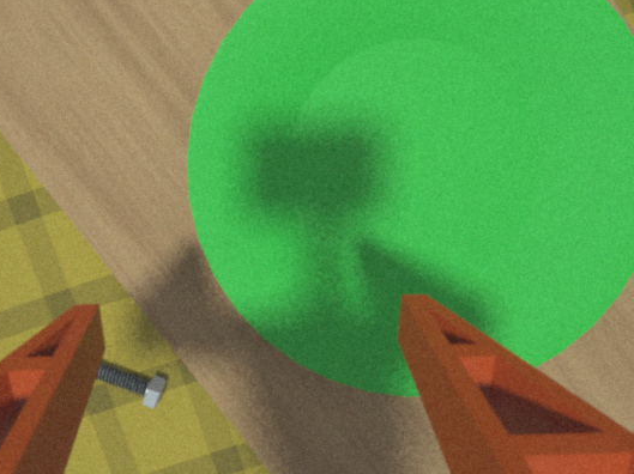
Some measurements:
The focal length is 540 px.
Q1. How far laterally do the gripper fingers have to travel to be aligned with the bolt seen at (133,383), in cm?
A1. 4.9 centimetres left

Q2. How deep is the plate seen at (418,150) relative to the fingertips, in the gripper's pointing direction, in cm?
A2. 11.9 centimetres

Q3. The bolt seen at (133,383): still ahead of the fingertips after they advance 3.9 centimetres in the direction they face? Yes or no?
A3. yes

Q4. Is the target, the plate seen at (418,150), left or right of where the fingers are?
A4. right

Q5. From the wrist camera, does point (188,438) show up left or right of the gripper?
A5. left

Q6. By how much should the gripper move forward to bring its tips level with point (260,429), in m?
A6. 0.092 metres

